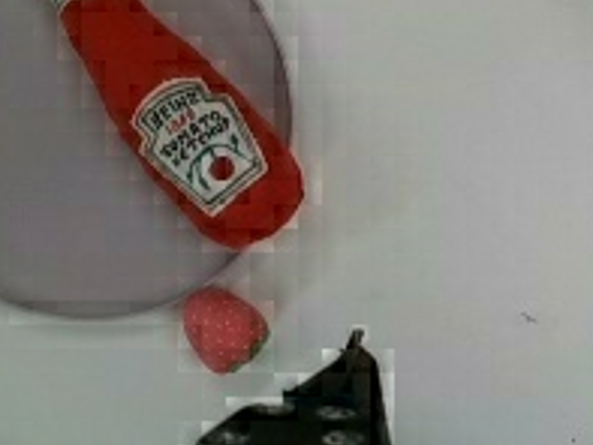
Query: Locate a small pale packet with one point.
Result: Small pale packet not found
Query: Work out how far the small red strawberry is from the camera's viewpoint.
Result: ~519 mm
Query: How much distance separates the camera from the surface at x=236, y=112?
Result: ~492 mm
